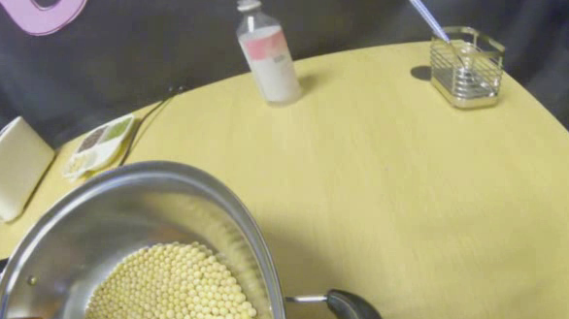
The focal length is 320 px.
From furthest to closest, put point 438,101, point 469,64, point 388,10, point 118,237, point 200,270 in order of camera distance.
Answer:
1. point 388,10
2. point 438,101
3. point 469,64
4. point 118,237
5. point 200,270

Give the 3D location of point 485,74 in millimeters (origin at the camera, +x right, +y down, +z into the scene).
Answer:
(264, -148, 351)

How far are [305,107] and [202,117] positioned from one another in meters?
0.190

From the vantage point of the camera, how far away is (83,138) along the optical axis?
0.679 meters

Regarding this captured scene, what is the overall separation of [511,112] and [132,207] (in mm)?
466

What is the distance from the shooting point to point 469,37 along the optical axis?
40.2 cm

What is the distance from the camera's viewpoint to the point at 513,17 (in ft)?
1.612

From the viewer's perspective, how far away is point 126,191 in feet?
0.726

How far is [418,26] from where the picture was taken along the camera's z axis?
0.569 meters

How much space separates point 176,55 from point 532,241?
2.379 feet

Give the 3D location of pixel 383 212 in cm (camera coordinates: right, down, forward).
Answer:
(9.5, 5.7, 28.6)

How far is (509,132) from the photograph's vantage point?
1.060 ft

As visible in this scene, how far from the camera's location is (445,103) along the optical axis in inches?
15.72

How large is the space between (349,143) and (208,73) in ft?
1.439

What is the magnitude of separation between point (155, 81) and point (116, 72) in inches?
4.49

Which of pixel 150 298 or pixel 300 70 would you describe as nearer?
pixel 150 298

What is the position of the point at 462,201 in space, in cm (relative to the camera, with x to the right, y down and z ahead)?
(17.4, 4.0, 26.9)

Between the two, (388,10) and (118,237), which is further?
(388,10)

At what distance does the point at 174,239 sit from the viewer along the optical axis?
243 mm

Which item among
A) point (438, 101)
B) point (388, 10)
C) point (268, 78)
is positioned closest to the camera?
point (438, 101)

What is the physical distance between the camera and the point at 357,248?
0.263 meters

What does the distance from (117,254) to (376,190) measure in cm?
26.3
